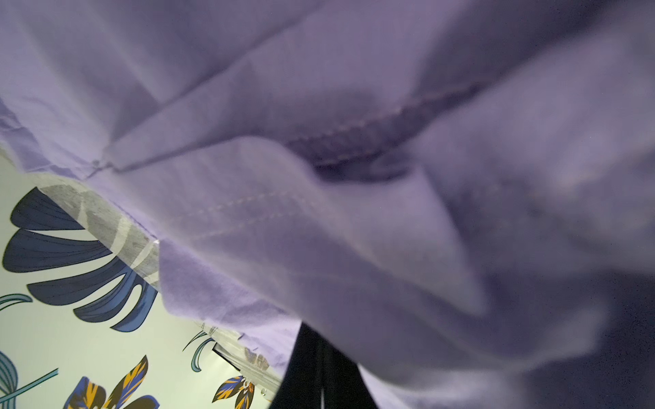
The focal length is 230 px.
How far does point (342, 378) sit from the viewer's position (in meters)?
0.06

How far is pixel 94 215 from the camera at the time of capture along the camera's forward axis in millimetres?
188

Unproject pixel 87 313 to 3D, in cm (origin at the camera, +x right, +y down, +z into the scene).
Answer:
(-29.5, 14.3, 28.7)

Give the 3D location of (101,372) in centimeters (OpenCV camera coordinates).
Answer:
(-27.4, 21.0, 28.4)

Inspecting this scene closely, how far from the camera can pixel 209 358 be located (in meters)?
0.39

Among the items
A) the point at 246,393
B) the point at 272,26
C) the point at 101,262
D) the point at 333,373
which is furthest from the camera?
the point at 246,393

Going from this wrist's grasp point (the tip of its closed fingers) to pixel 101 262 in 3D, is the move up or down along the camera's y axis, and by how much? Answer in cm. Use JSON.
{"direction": "down", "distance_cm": 3.7}

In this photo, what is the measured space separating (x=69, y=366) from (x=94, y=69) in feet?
1.24

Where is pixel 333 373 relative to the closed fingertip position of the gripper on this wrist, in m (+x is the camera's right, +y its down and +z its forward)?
(0.003, -0.002, -0.030)

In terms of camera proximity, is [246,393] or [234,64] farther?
[246,393]

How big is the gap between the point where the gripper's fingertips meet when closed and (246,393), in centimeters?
48.7

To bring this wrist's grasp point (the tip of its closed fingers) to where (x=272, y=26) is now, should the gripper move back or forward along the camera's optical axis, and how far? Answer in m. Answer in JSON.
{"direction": "back", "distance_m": 0.053}

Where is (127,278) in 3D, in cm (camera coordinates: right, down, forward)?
(-27.4, 11.4, 32.1)

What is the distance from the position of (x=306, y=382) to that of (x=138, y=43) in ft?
0.29

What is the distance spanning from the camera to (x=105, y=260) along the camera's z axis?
0.30m

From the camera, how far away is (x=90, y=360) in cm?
27.9

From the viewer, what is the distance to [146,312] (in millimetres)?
333

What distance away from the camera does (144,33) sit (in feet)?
0.16

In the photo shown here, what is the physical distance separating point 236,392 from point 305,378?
48.9 cm

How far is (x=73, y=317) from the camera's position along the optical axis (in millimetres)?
276

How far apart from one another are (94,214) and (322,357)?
0.22 meters

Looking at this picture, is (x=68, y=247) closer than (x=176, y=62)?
No

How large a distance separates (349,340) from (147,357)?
0.41 m

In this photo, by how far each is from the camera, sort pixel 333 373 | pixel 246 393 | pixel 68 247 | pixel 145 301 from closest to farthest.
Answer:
pixel 333 373 < pixel 68 247 < pixel 145 301 < pixel 246 393

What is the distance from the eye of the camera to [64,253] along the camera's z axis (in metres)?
0.28

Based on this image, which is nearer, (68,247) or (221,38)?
(221,38)

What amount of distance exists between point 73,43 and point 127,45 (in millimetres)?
17
